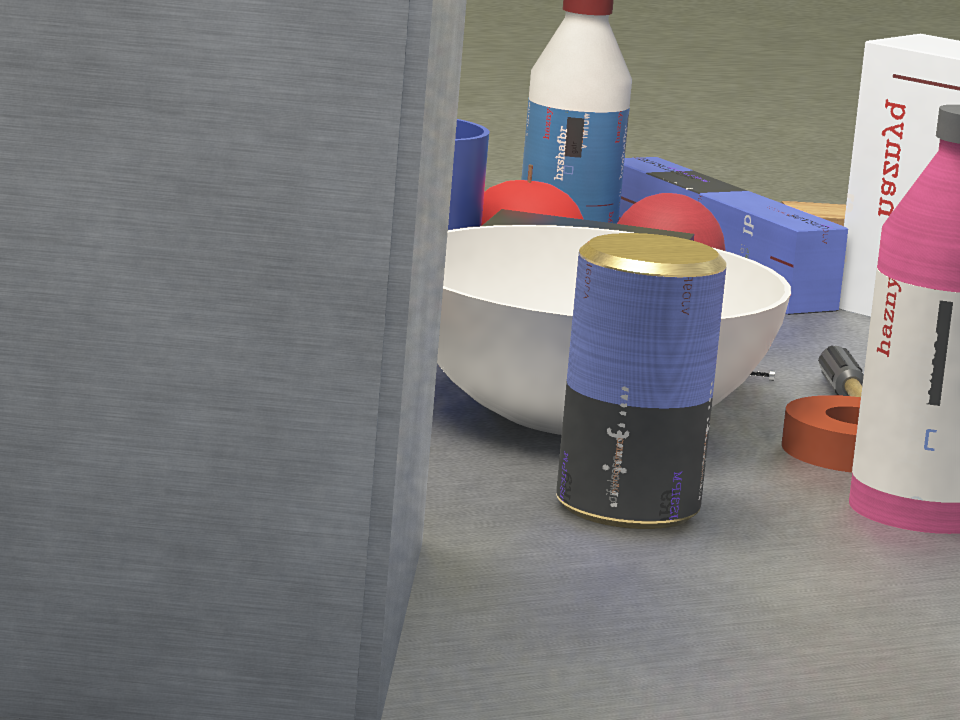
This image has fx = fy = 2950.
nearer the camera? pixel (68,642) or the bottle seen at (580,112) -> pixel (68,642)
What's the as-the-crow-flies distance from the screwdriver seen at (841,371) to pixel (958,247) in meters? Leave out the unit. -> 0.25
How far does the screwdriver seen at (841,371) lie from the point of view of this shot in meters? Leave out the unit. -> 1.55
